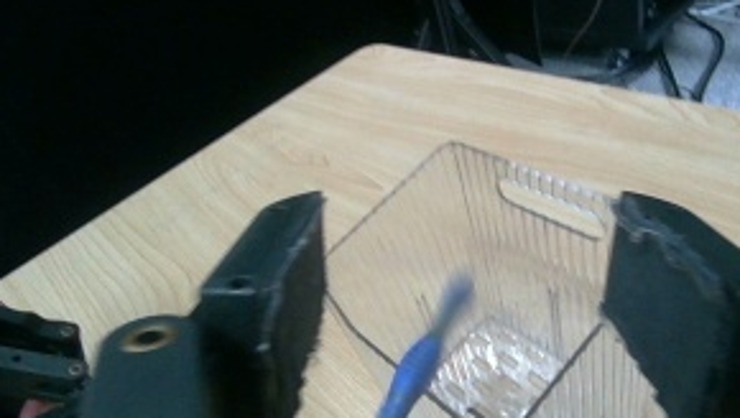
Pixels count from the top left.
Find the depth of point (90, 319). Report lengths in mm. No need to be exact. Around 428 mm.
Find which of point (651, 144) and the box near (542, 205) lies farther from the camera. Point (651, 144).
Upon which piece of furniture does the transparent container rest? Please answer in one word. Table
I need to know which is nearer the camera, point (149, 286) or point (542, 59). Point (149, 286).
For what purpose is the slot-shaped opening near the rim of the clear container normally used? Gripping and carrying the container
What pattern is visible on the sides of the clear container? The sides of the clear container have a pattern of parallel ridged lines.
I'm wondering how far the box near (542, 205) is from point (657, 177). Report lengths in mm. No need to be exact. Around 182 mm.
